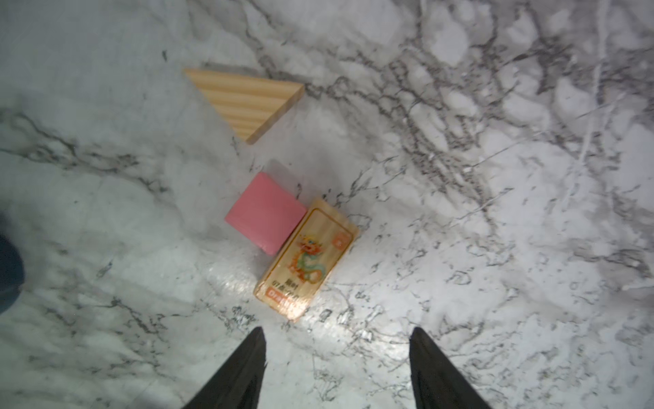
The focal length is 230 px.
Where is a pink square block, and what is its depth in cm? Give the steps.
Position in the image: (264, 212)
Edge pixels: (241, 195), (291, 232)
Size in the image = √((291 - 241)² + (232 - 195)²) = 62 px
True size ≈ 3.1 cm
Distance from the camera = focal length · true size / size in the image = 230 · 3.1 / 62 = 11.5 cm
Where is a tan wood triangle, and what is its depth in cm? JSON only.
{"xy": [247, 101], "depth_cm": 10.9}
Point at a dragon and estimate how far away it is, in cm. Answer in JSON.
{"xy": [307, 258], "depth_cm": 12.1}
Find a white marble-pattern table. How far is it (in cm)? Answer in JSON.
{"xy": [496, 212], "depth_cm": 14.4}
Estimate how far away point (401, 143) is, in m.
0.132
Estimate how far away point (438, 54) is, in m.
0.128
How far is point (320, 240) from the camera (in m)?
0.121
